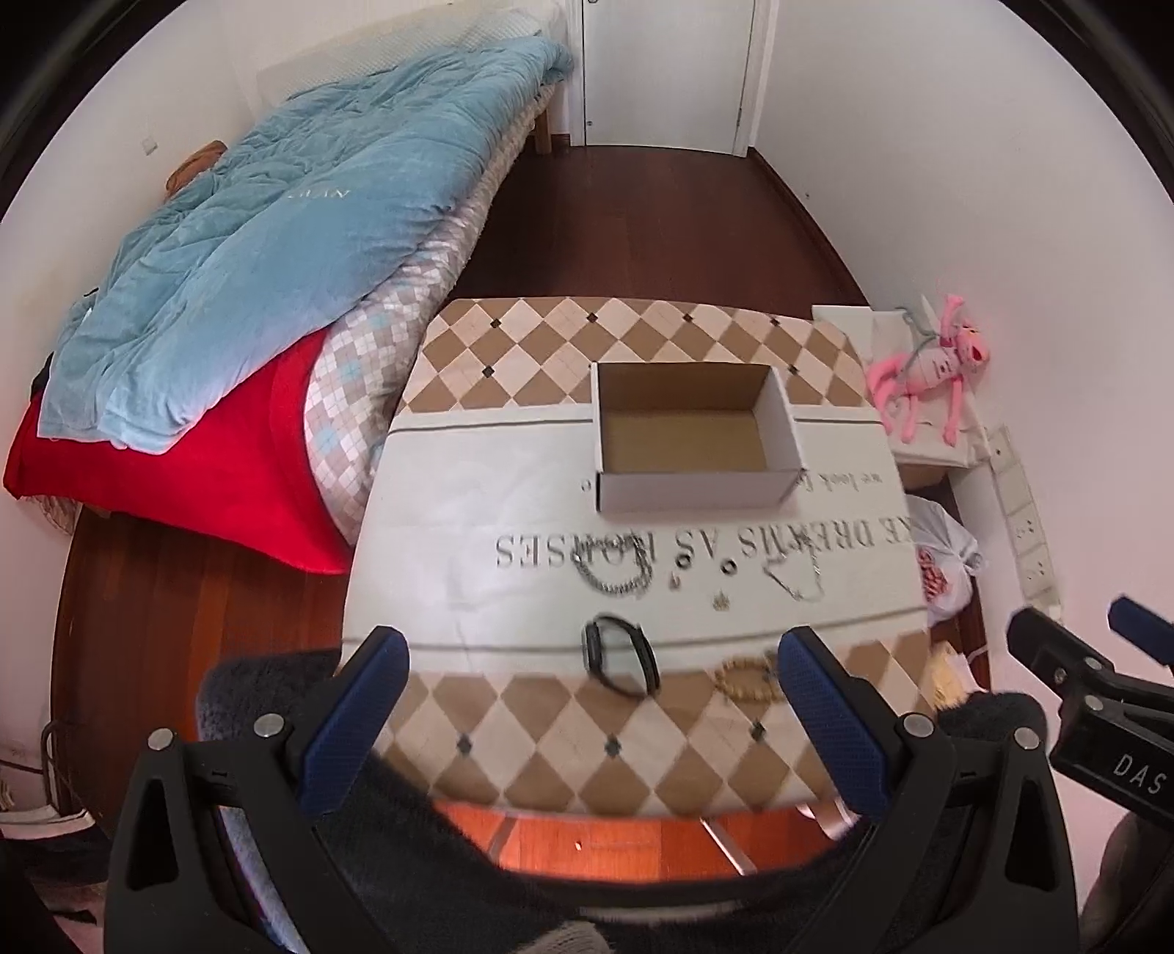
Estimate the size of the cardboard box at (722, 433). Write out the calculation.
Actual span ≈ 19.7 cm
Endpoints: (595, 438), (796, 431)
Apparent span = √((796 − 595)² + (438 − 431)²) = 201 px
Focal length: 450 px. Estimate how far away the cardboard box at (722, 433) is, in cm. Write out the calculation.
Distance = focal length × actual span ÷ apparent span = 450 × 19.7 ÷ 201 = 44.1 cm
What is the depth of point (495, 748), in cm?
32.5
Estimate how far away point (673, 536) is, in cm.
41.0
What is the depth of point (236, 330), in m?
0.37
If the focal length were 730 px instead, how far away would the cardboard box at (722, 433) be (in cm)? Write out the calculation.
Distance = focal length × actual span ÷ apparent span = 730 × 19.7 ÷ 201 = 71.5 cm
